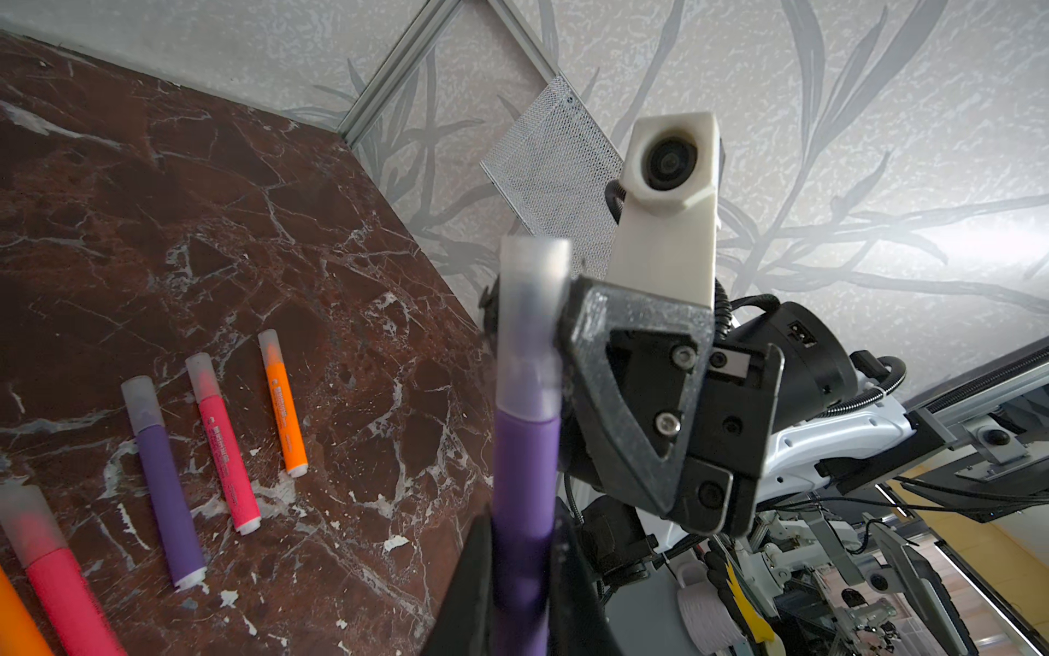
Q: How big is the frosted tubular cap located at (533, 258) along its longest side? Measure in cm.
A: 3.4 cm.
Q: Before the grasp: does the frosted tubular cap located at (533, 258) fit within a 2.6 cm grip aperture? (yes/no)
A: Yes.
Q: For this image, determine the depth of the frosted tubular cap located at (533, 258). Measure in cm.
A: 7.2 cm.
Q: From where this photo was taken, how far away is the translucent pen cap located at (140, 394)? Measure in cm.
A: 25.1 cm.
